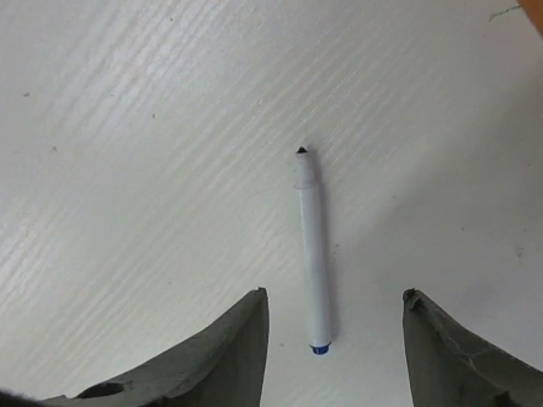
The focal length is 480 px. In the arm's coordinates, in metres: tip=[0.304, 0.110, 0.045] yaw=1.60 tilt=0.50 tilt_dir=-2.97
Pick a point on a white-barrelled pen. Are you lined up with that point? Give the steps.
White-barrelled pen: pixel (320, 327)
Going straight down, the gripper lands at: (343, 249)
Offset right in the picture ≈ -0.009 m
Offset up in the picture ≈ -0.034 m
Picture right, in the arm's axes = (cos(yaw), sin(yaw)) = (cos(1.60), sin(1.60)) = (-0.029, 1.000)
Picture up, in the arm's axes = (-sin(yaw), cos(yaw)) = (-1.000, -0.029)
Move = offset right * picture right + offset up * picture up = -0.009 * (-0.029, 1.000) + (-0.034) * (-1.000, -0.029) = (0.034, -0.008) m
New position = tip + move = (0.304, 0.110) + (0.034, -0.008) = (0.338, 0.102) m
Distance to move = sqrt(0.034^2 + (-0.008)^2) = 0.035 m
Lined up (within 0.02 m)? 0.035 >= 0.02, so no
